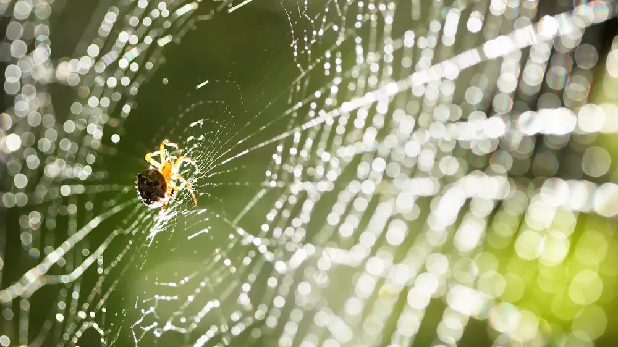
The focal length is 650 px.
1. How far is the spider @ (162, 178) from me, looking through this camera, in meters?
0.114 meters
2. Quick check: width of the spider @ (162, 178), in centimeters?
0.9 centimeters
